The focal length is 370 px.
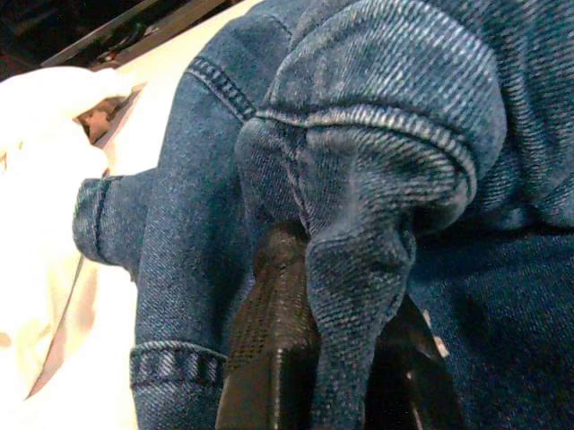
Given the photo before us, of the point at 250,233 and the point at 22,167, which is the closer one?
the point at 250,233

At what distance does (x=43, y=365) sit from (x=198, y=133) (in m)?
0.187

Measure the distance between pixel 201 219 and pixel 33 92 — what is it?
0.366 metres

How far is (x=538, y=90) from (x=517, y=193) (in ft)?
0.071

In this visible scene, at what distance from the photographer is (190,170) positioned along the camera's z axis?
112 mm

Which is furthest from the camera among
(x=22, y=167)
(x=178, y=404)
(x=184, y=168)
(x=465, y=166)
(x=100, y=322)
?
(x=22, y=167)

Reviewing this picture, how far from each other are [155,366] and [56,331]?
0.613 feet

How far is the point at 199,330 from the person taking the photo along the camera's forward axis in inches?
3.68

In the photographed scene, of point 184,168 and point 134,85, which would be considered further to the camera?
point 134,85

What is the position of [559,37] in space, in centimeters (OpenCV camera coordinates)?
(4.5, -3.0, 6.0)

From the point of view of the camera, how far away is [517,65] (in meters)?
0.062

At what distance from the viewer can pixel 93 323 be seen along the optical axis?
0.734ft

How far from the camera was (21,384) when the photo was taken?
192 mm

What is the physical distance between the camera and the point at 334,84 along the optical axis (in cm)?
6.2

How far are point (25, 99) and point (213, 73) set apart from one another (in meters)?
0.335

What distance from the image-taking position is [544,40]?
60 millimetres

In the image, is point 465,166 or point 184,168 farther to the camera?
point 184,168

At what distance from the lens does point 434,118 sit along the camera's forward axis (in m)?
0.054

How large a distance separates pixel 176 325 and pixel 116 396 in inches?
4.90

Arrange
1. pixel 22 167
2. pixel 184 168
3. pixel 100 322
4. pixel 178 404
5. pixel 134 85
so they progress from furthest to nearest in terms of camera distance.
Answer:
1. pixel 134 85
2. pixel 22 167
3. pixel 100 322
4. pixel 184 168
5. pixel 178 404

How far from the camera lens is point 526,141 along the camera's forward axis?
68 millimetres

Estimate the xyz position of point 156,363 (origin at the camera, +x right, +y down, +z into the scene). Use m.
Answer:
(-0.032, 0.036, 0.088)

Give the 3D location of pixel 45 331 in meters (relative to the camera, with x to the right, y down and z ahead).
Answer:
(-0.148, 0.071, 0.221)
